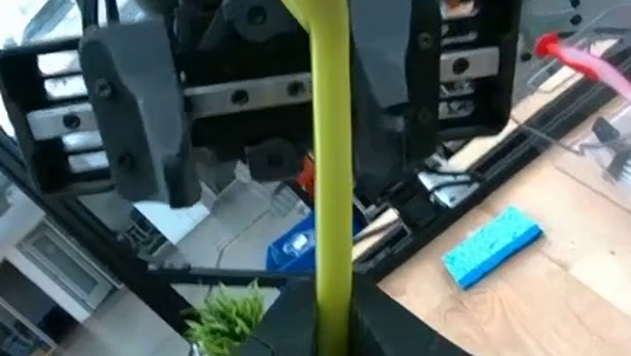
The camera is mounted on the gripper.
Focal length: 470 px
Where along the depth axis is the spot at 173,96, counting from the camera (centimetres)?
I'd estimate 13.3 cm.
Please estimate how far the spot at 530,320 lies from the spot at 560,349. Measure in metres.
My estimate is 0.048 m.
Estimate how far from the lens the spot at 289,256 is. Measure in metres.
It's 2.478 m away.
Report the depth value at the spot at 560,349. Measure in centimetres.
I'd estimate 38.8 cm.
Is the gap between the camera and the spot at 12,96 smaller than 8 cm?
No
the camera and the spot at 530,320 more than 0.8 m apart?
No
